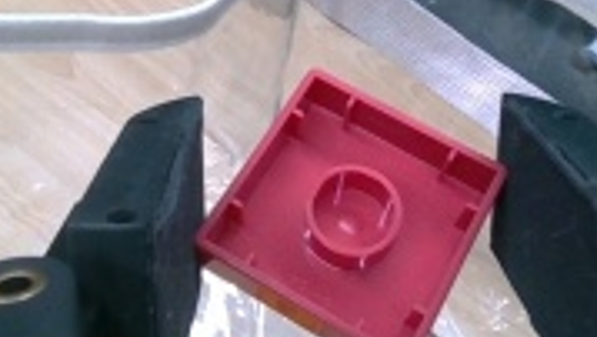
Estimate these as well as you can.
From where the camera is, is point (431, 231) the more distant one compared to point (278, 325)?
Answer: nope
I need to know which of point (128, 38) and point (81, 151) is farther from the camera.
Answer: point (81, 151)
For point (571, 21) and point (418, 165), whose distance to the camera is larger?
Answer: point (571, 21)
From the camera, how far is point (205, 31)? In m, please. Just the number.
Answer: 0.199
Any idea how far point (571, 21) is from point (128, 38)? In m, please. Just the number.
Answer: 0.149
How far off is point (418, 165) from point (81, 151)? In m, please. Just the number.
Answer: 0.350
